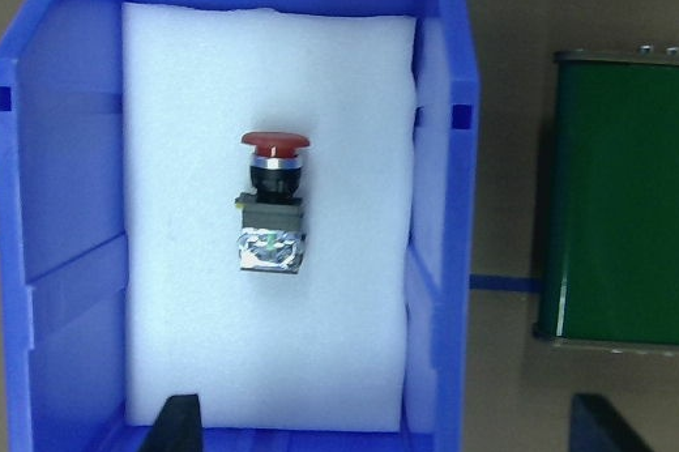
To reach the red-capped button, the hand has to go left.
Along the tool axis, the red-capped button sits beyond the tool tip by 17.6 centimetres.
Viewed through the wrist-mounted camera, the red-capped button is displaced vertically from the gripper's boresight by 6.2 centimetres up.
